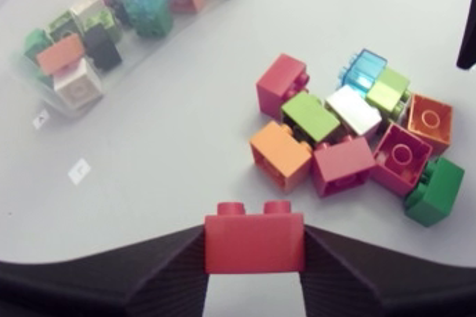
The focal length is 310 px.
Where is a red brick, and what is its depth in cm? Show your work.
Pixel: (255, 240)
Edge pixels: (253, 213), (253, 273)
Size in pixels = 273 - 213 = 60 px
True size ≈ 2.0 cm
Distance = focal length × true size / size in pixels = 310 × 2.0 / 60 = 10.3 cm
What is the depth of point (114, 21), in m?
0.204
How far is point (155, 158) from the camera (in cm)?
21.4
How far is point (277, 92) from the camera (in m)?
0.189
